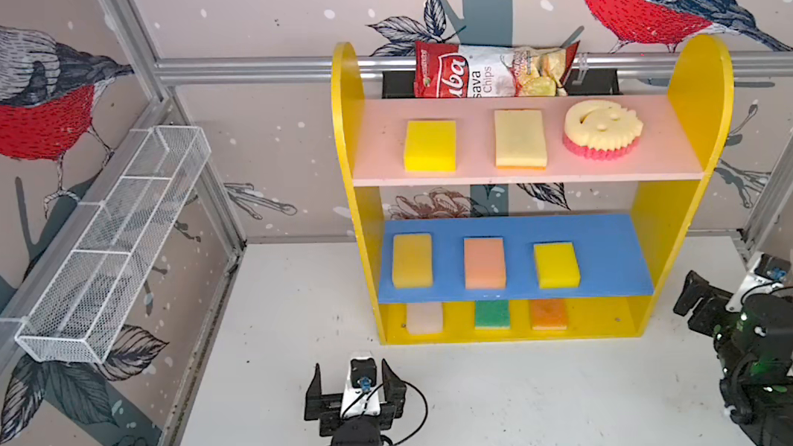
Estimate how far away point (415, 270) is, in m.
0.956
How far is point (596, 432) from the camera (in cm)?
93.1
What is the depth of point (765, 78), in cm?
99.5
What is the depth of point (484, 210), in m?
1.228
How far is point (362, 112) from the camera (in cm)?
84.0
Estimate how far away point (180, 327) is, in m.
1.132
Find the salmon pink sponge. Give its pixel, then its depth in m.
(484, 258), 0.971 m
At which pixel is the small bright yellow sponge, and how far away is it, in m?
(558, 266), 0.960 m
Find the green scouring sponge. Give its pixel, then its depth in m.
(491, 314), 1.067 m
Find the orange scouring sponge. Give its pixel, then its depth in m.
(547, 314), 1.062 m
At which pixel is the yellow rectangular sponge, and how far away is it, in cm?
(412, 255), 98.1 cm
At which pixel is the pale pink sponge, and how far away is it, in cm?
(424, 318), 104.8 cm
